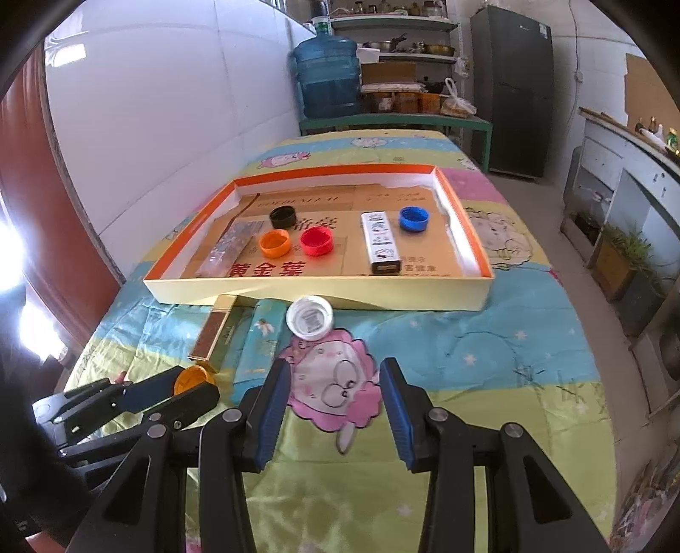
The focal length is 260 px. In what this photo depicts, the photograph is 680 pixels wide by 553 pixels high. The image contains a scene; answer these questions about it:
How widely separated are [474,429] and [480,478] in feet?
0.233

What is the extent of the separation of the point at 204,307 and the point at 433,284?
191mm

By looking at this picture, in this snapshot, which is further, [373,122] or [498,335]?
[373,122]

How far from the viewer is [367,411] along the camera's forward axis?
0.140m

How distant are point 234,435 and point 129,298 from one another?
0.281 meters

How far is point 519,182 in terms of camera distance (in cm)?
157.6

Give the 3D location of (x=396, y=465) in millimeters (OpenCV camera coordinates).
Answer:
(31, 89, 116)

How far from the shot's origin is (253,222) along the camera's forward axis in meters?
0.294

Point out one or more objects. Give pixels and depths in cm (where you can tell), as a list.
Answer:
- dark fridge [514, 89]
- white cap [309, 317]: 18.3 cm
- blue water jug [330, 77]

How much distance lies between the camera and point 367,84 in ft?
2.771

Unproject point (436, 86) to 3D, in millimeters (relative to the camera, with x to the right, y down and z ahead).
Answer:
(797, -1689, 1471)

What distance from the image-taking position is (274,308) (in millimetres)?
189

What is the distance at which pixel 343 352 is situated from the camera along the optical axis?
0.168m

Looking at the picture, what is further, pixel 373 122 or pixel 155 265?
pixel 373 122

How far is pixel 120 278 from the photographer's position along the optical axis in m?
0.263

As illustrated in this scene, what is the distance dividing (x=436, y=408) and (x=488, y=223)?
26.0 cm

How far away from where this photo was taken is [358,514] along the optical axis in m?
0.099
